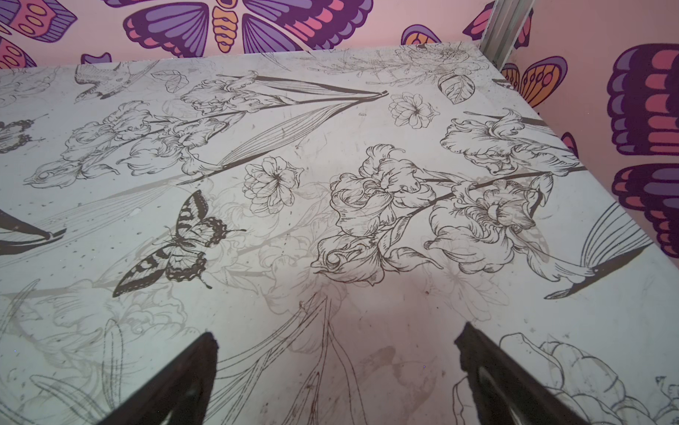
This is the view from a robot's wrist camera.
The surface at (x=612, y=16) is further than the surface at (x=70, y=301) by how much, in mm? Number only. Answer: 72
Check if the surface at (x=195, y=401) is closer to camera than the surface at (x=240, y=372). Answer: Yes.
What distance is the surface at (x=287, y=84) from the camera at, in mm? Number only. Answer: 315
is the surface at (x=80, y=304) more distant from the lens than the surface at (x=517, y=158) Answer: No.
